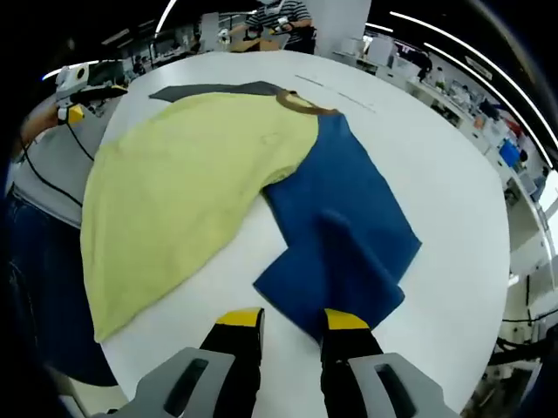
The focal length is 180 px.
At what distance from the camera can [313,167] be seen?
192mm

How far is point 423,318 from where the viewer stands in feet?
0.394

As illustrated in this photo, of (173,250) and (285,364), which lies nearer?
(285,364)

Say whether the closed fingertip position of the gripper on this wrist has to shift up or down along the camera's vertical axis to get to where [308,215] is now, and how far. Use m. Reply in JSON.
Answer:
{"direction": "up", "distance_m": 0.063}

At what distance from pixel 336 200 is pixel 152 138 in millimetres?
298

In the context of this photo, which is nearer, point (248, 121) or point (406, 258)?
point (406, 258)

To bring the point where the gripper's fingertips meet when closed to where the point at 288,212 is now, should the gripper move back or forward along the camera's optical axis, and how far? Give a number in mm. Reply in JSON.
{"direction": "forward", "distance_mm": 34}

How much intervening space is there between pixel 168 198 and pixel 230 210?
73 mm

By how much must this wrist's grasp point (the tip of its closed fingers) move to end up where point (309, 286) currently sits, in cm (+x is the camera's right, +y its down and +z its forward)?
(0.4, -1.0, 0.2)

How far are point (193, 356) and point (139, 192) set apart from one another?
195 mm

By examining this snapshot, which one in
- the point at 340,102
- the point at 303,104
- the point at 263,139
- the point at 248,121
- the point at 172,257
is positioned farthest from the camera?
the point at 340,102

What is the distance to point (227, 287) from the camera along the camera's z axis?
126 mm

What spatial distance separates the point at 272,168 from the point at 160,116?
0.309 meters

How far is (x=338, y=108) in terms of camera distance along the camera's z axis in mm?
304

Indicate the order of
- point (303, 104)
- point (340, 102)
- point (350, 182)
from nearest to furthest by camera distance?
point (350, 182) < point (303, 104) < point (340, 102)

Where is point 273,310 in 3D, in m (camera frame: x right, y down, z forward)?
(-0.011, 0.061, 0.121)

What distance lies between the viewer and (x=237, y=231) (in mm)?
150

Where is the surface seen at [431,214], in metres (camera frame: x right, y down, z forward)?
(0.182, -0.013, 0.185)

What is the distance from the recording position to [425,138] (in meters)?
0.310

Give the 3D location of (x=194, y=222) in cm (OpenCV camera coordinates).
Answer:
(-8.3, -0.2, 15.0)

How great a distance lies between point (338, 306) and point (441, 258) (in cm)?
14.3

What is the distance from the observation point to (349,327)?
8.0 centimetres

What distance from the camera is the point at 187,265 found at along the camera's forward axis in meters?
0.129

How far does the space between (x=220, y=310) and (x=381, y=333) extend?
12.5 centimetres

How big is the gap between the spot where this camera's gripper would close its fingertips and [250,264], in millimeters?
48

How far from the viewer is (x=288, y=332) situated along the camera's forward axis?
0.373 ft

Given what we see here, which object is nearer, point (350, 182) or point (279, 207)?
point (279, 207)
